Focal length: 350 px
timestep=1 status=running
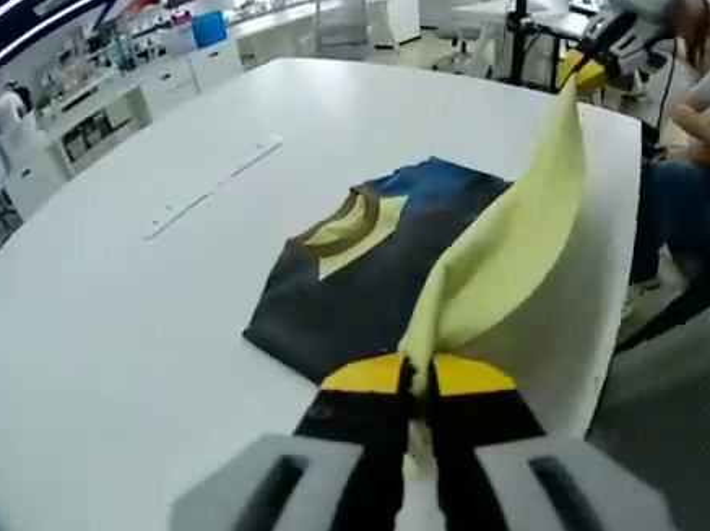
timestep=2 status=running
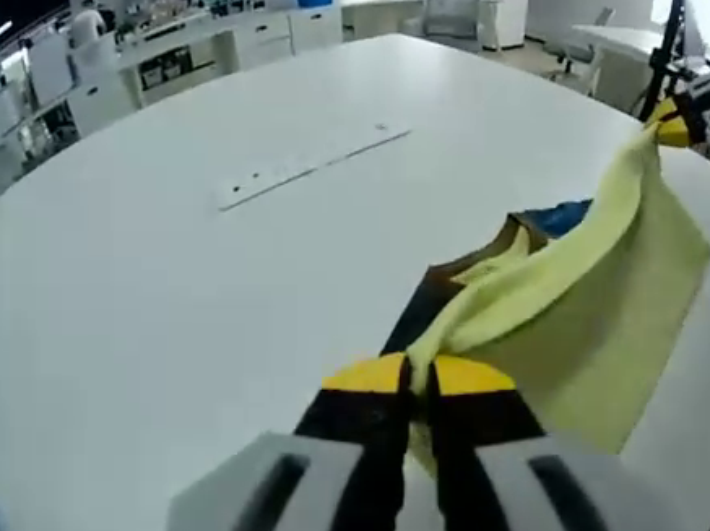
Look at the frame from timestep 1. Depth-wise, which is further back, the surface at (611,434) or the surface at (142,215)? The surface at (142,215).
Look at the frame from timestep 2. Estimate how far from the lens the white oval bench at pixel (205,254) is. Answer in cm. Around 34.2 centimeters.
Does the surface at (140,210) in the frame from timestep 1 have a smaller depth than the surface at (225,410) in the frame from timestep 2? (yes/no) No.
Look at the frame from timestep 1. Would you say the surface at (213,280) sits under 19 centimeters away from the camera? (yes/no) No.
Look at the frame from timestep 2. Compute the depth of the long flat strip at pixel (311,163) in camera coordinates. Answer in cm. Around 43.8 centimeters.
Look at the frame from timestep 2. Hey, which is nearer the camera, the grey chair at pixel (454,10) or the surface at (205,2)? The grey chair at pixel (454,10).
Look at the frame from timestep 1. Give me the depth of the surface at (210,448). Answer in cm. Around 24.9 centimeters.
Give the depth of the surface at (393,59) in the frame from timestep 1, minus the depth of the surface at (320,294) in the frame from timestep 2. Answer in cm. 291.9 centimeters.
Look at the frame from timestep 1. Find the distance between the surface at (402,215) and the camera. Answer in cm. Around 39.3 centimeters.
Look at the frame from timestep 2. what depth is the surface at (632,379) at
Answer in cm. Around 18.0 centimeters.
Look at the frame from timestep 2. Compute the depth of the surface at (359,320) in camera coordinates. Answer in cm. Around 27.5 centimeters.
